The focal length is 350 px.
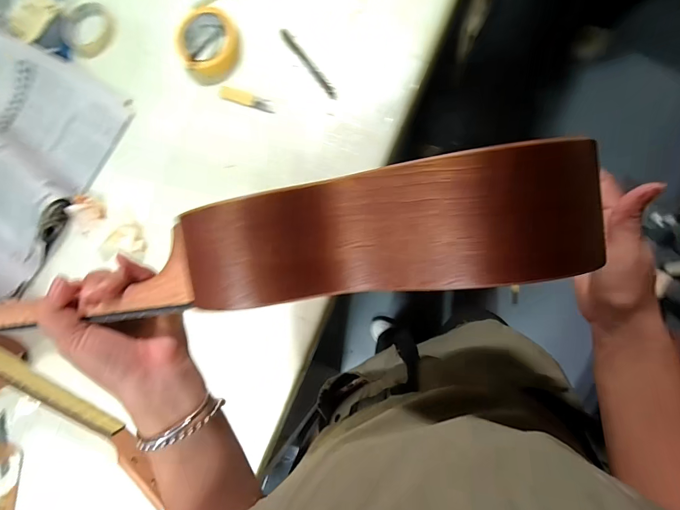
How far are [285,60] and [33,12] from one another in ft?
1.524

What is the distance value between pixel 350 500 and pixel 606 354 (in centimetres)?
23.9

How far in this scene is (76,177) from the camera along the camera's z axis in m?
0.596

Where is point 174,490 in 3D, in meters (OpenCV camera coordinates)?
(-0.131, 0.186, 0.279)

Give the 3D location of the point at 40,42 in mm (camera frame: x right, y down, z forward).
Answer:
(-516, -366, 606)

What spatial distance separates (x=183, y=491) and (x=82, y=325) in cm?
15.4

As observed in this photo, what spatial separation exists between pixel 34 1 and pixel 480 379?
2.972ft

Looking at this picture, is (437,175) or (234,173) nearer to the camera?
(437,175)

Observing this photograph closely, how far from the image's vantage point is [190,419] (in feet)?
0.853

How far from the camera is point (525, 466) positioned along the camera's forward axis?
175mm

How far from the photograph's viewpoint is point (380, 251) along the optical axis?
0.194m

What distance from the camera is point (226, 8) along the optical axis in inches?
22.37

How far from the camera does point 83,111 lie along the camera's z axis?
2.008ft

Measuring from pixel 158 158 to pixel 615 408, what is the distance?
655 millimetres

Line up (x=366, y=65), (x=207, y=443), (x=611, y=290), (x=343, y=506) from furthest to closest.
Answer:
(x=366, y=65) → (x=207, y=443) → (x=611, y=290) → (x=343, y=506)

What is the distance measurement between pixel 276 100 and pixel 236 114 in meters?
0.068

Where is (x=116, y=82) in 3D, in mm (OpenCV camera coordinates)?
(-380, -294, 598)

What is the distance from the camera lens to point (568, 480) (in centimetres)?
16.5

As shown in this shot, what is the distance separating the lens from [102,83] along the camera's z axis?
1.973 feet

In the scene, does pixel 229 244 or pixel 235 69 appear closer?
pixel 229 244

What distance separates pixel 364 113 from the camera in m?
0.522

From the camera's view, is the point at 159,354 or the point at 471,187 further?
the point at 159,354

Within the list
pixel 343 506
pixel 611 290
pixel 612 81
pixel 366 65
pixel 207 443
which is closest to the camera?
pixel 343 506
